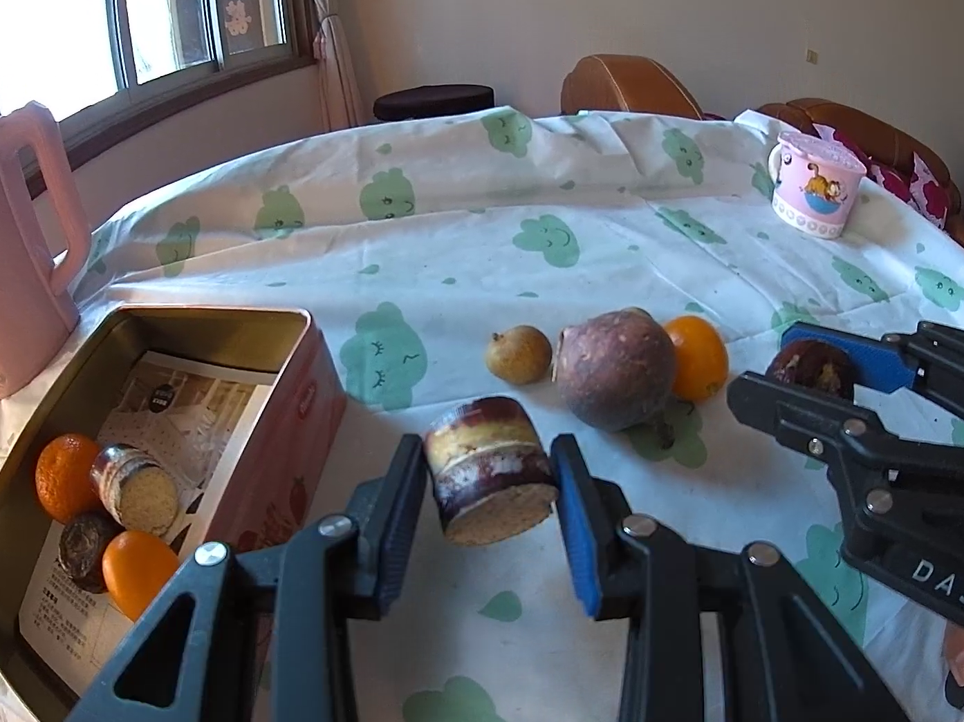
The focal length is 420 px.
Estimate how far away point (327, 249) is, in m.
0.283
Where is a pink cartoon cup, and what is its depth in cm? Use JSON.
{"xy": [814, 184], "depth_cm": 28.3}
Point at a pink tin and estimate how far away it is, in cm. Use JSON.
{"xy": [306, 392], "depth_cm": 14.3}
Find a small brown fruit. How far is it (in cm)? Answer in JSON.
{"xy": [518, 354], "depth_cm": 17.8}
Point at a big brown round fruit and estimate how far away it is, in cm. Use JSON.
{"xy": [613, 367], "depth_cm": 14.3}
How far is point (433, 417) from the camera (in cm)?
17.5
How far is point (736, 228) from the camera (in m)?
0.307
